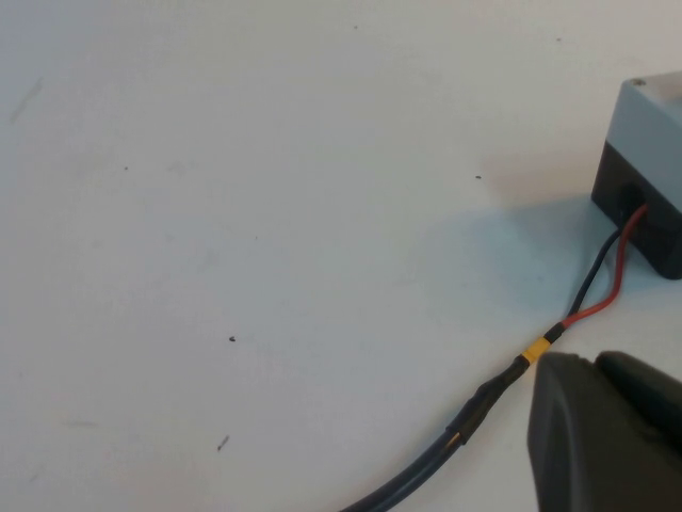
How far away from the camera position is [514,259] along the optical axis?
31.5 cm

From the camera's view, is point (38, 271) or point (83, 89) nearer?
point (38, 271)

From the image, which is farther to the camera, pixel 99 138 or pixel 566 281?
pixel 99 138

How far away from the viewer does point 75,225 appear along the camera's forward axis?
1.165ft

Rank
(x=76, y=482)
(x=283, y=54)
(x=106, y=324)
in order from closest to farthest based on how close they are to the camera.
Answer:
(x=76, y=482)
(x=106, y=324)
(x=283, y=54)

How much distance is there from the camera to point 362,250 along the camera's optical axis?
0.325 m

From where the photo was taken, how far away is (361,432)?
0.249 m

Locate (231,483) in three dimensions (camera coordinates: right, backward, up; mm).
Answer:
(-37, -237, -80)

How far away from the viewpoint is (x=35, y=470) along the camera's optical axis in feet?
0.811

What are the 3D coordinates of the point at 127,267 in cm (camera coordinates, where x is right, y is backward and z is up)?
(-10.4, -32.7, -0.1)

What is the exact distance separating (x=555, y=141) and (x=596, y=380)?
12.38 inches

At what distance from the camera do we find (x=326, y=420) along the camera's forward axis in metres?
0.254

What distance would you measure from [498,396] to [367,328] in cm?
6.4

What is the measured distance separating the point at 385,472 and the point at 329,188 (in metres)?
0.177

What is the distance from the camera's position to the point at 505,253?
319 millimetres

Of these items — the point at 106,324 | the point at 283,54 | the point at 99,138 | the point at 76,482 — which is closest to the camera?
the point at 76,482

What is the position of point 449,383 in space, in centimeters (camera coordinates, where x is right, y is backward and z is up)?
(4.7, -26.3, -4.8)

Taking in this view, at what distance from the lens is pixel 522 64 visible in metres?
0.455

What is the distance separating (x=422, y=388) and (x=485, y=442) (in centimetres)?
3.2

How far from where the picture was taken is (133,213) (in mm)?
359

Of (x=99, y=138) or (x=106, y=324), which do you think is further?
(x=99, y=138)

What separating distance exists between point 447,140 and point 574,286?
135mm

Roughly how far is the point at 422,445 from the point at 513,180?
0.585ft
